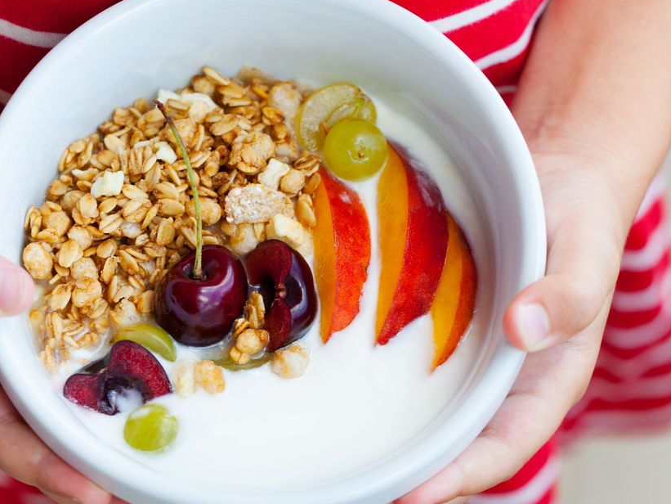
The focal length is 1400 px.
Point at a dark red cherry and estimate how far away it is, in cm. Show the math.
Location: (282, 291)
Endpoints: (270, 240), (294, 340)
Span in the image = sqrt((294 - 270)^2 + (340 - 240)^2) = 103 px
Real span ≈ 2.6 cm
Depth = focal length * real span / span in the image = 1400 * 2.6 / 103 = 35.3 cm
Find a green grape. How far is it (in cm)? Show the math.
Location: (355, 149)
Endpoints: (322, 152), (386, 146)
Span in the image = sqrt((386 - 322)^2 + (152 - 146)^2) = 64 px
Real span ≈ 1.7 cm
Depth = focal length * real span / span in the image = 1400 * 1.7 / 64 = 37.2 cm
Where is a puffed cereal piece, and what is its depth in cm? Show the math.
Location: (255, 204)
Endpoints: (224, 205), (293, 202)
Span in the image = sqrt((293 - 224)^2 + (205 - 202)^2) = 69 px
Real span ≈ 1.7 cm
Depth = focal length * real span / span in the image = 1400 * 1.7 / 69 = 34.5 cm
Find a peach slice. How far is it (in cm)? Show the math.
Location: (408, 245)
Endpoints: (387, 341), (408, 160)
Span in the image = sqrt((408 - 387)^2 + (341 - 160)^2) = 182 px
Real span ≈ 4.6 cm
Depth = focal length * real span / span in the image = 1400 * 4.6 / 182 = 35.4 cm
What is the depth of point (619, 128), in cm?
39.5
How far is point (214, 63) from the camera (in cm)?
38.3
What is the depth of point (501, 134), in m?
0.343
